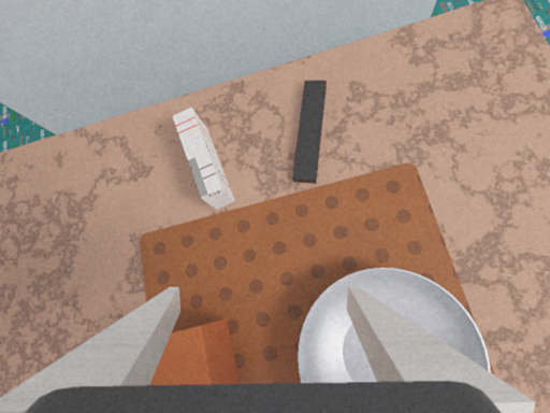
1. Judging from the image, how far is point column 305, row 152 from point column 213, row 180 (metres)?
0.11
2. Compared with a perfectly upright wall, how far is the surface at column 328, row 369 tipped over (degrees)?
63
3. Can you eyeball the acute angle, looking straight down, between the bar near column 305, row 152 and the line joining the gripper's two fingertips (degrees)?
82
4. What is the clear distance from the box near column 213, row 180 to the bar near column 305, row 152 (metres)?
0.07
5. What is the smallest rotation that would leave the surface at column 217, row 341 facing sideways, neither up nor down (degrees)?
0
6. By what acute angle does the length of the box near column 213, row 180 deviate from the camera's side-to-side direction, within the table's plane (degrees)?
68
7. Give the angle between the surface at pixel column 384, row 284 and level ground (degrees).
37
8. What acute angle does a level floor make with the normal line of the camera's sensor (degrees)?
73
